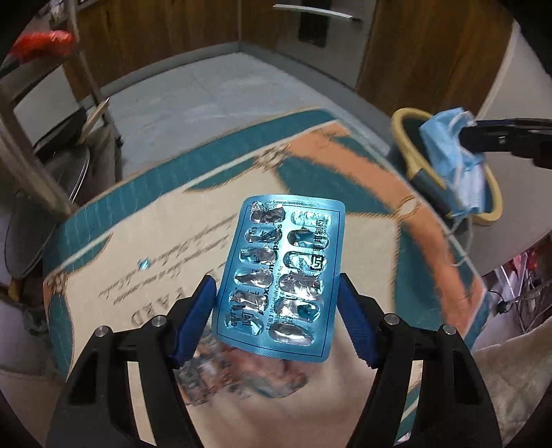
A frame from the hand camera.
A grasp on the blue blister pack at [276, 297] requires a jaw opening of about 2.6 inches.
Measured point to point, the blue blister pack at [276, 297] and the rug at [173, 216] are 5.9 inches apart.
